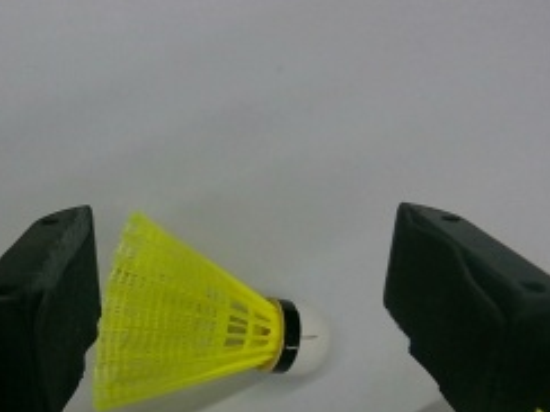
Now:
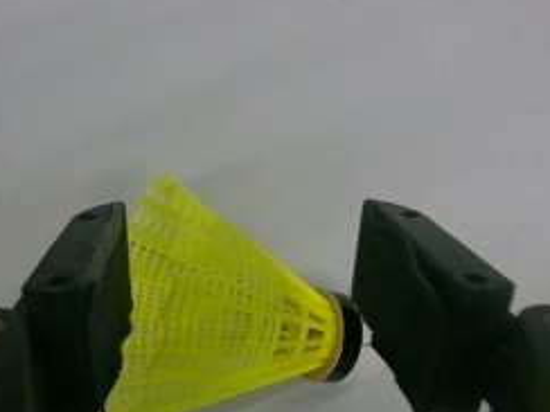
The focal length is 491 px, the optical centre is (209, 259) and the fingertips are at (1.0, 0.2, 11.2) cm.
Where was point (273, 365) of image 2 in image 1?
[230, 355]
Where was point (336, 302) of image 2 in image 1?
[279, 305]
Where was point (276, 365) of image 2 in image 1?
[232, 355]
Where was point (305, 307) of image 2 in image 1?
[252, 307]
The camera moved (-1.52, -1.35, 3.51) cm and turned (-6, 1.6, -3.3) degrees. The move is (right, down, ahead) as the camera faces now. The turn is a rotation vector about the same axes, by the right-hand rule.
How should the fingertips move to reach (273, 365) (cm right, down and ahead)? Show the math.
Same point in image 1: (230, 355)
Lens distortion: small
Corrected for the turn = (230, 355) rotated by (6, -1.6, 3.3) degrees = (212, 303)
Parallax in y = 303 - 365 = -62 px
Pixels from centre = 303 - 259 = 44 px
Depth = (focal length * move down - pixels from centre * move ahead) / parallax = (491 * (-1.35) - 44 * 3.51) / (-62) = (-662.85 - 154.44) / (-62) = -817.29 / (-62) = 13.2 cm
Right of the camera = (x - centre x) * depth / focal length = (273 - 209) * 13.2 / 491 = 1.7 cm
Down from the camera = (y - centre y) * depth / focal length = (365 - 259) * 13.2 / 491 = 2.8 cm
From the fingertips = (right, down, depth) - fingertips = (1.7, 2.8, 13.2) - (1.0, 0.2, 11.2) = (0.7, 2.6, 2.0) cm
If I closed now, would that point be between the fingertips? no
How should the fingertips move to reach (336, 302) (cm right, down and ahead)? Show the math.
Same point in image 1: (279, 305)
Lens distortion: small
Corrected for the turn = (279, 305) rotated by (6, -1.6, 3.3) degrees = (263, 257)
Parallax in x = 263 - 336 = -73 px
Pixels from centre = 263 - 209 = 54 px
Depth = (focal length * move right - pixels from centre * move ahead) / parallax = (491 * (-1.52) - 54 * 3.51) / (-73) = (-746.32 - 189.54) / (-73) = -935.86 / (-73) = 12.8 cm
Right of the camera = (x - centre x) * depth / focal length = (336 - 209) * 12.8 / 491 = 3.3 cm
Down from the camera = (y - centre y) * depth / focal length = (302 - 259) * 12.8 / 491 = 1.1 cm
From the fingertips = (right, down, depth) - fingertips = (3.3, 1.1, 12.8) - (1.0, 0.2, 11.2) = (2.3, 0.9, 1.6) cm
If I closed now, would that point be between the fingertips? maybe
